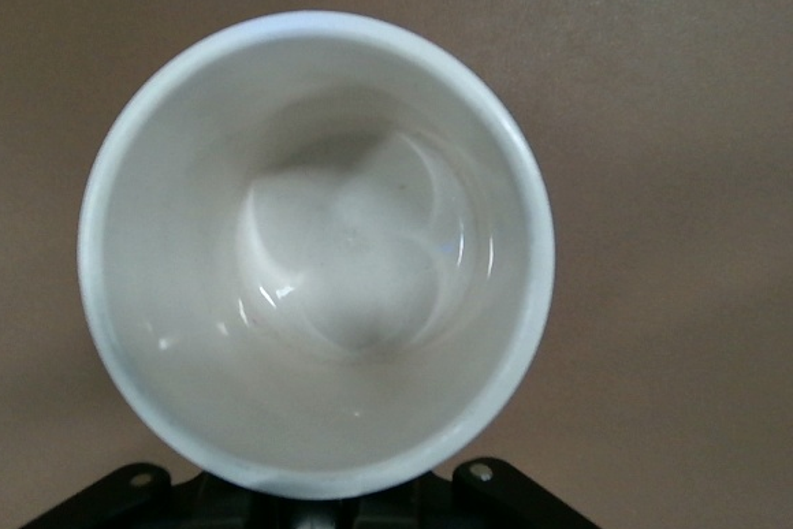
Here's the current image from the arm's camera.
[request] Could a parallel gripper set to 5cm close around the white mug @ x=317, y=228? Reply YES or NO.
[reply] NO
